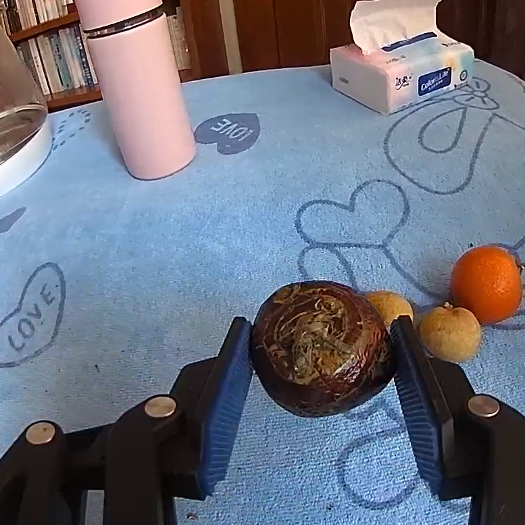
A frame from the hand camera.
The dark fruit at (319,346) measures 3.8 cm across.
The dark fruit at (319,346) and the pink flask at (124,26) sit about 25.4 cm from each other.
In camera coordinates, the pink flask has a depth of 24.1 cm.
